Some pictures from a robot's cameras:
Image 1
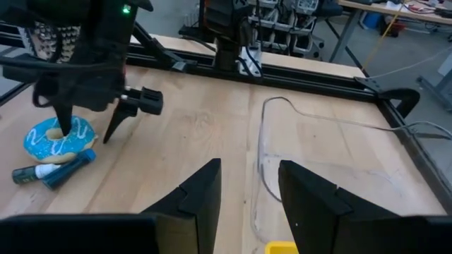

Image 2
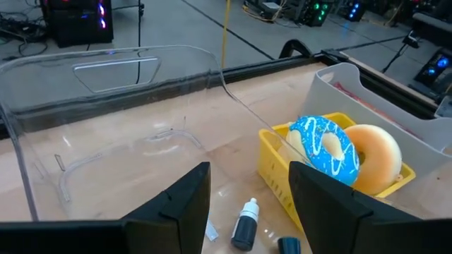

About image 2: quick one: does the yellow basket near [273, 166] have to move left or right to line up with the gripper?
Left.
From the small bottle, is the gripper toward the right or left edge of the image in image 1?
Right.
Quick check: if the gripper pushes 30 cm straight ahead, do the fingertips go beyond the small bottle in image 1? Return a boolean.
True
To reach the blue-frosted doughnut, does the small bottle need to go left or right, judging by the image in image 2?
Right.
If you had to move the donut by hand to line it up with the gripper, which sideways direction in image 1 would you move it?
Right.
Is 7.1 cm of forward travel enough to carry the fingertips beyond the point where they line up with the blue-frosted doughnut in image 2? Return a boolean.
False
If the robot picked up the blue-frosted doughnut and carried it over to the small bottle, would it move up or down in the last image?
Down.
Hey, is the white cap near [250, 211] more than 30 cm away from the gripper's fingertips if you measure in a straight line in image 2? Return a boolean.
False
